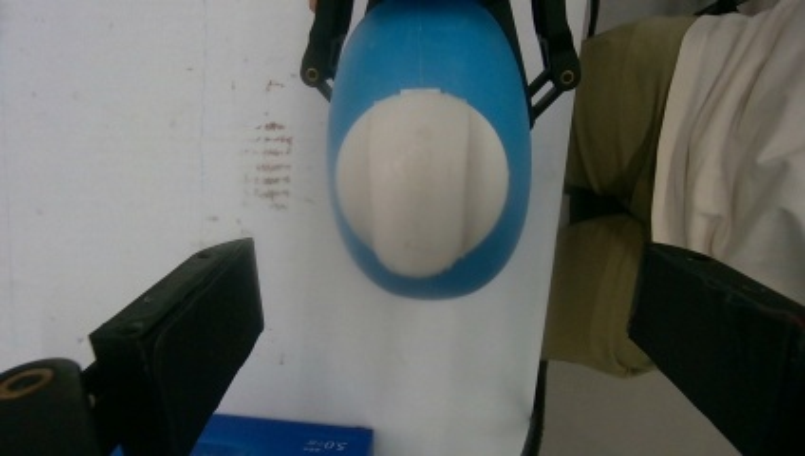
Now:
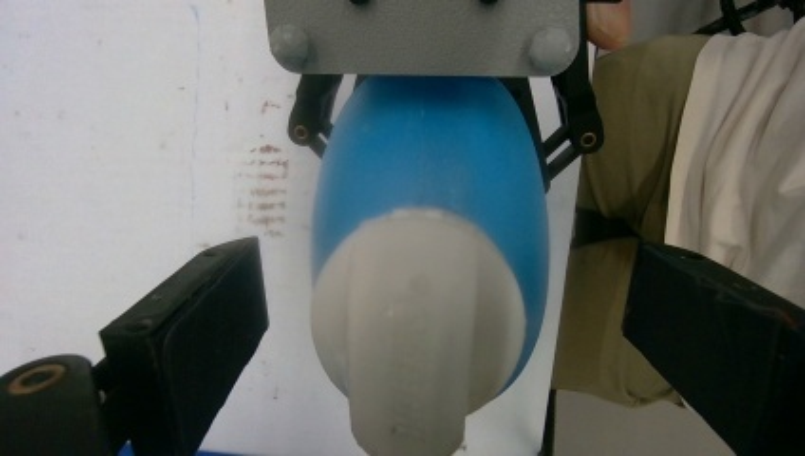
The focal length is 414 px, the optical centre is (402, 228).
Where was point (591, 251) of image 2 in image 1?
[583, 227]
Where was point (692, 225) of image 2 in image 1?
[677, 198]
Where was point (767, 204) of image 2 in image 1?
[747, 175]
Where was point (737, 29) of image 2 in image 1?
[729, 11]
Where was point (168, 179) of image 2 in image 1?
[178, 156]
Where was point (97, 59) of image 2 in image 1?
[109, 42]
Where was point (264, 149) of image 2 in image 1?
[269, 126]
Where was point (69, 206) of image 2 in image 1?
[85, 182]
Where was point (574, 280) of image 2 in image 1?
[567, 254]
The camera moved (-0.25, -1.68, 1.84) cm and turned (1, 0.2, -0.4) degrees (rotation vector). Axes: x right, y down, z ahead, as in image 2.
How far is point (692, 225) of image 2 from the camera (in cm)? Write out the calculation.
Match in image 1: (677, 198)
Lens distortion: small
Without the rotation = (677, 198) rotated by (-1, -0.2, 0.4) degrees = (675, 207)
Disparity in y = 207 − 225 = -18 px
Pixels from centre = 207 − 228 = -21 px
Depth = (focal length × move down − pixels from centre × move ahead) ÷ disparity = (414 × (-1.68) − (-21) × 1.84) ÷ (-18) = (-695.52 − (-38.64)) ÷ (-18) = -656.88 ÷ (-18) = 36.5 cm
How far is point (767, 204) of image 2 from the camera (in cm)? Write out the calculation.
Match in image 1: (747, 175)
Lens distortion: small
Without the rotation = (747, 175) rotated by (-1, -0.2, 0.4) degrees = (744, 185)
Disparity in x = 744 − 767 = -23 px
Pixels from centre = 744 − 402 = 342 px
Depth = (focal length × move right − pixels from centre × move ahead) ÷ disparity = (414 × (-0.25) − 342 × 1.84) ÷ (-23) = (-103.5 − 629.28) ÷ (-23) = -732.78 ÷ (-23) = 31.9 cm
